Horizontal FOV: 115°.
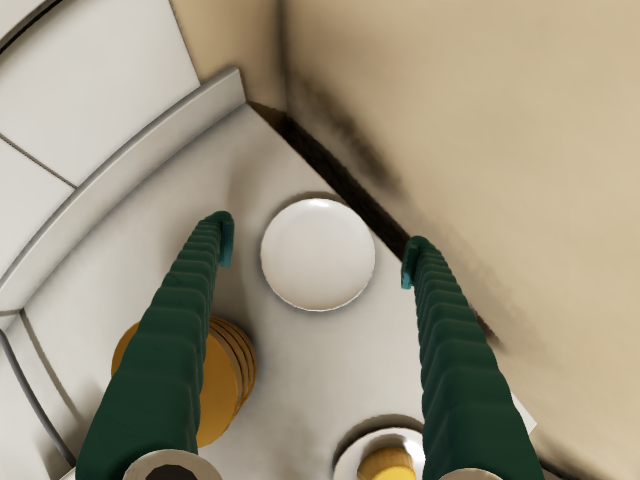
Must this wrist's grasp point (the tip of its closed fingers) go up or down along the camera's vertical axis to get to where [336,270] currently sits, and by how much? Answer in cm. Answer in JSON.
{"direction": "down", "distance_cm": 2.8}

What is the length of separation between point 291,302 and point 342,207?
0.412 feet

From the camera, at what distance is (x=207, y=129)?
0.406 meters

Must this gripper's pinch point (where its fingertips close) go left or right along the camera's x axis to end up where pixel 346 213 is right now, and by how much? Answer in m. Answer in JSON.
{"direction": "right", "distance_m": 0.032}

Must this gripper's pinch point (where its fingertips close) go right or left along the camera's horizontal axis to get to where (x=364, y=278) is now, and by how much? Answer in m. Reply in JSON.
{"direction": "right", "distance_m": 0.052}

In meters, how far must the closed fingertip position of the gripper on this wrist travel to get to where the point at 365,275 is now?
0.085

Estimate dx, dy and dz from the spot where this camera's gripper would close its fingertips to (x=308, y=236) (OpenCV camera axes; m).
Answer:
(-0.012, -0.011, 0.071)

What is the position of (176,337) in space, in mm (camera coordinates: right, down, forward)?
(-45, 31, 90)

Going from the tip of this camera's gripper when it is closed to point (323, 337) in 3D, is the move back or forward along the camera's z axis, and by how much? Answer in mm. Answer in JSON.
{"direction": "forward", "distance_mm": 50}

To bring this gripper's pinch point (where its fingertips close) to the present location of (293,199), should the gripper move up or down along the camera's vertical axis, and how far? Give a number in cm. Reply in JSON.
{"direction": "up", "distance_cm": 5.7}

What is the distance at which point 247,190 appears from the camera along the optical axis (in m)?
0.388

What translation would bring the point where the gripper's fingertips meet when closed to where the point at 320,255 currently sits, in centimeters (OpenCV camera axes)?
(0.2, 1.1, 6.6)

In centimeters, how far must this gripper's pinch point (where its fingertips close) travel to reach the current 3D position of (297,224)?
8.2

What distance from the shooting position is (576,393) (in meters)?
0.344

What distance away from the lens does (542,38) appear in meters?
0.137

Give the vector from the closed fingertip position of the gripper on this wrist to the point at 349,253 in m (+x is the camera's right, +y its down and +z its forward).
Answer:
(0.036, 0.009, 0.069)

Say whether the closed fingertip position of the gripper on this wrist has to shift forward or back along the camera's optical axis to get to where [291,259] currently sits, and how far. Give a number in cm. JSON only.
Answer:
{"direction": "forward", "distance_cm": 6.3}

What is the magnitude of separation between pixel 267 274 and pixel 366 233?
0.124 m

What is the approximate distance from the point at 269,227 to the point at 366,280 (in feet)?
0.415

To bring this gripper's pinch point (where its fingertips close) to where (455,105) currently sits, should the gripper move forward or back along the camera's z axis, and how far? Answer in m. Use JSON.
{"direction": "back", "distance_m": 0.058}
